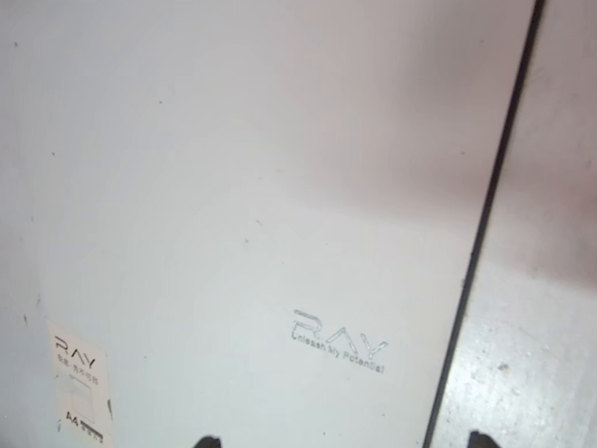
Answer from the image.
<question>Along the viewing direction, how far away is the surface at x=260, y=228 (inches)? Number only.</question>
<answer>6.8</answer>
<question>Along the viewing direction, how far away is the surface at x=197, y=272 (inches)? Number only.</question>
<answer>8.0</answer>
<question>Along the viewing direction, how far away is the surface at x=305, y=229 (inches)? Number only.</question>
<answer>6.3</answer>
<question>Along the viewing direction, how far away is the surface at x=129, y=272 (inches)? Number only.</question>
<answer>9.2</answer>
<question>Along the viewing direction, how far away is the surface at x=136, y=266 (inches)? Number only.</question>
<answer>9.1</answer>
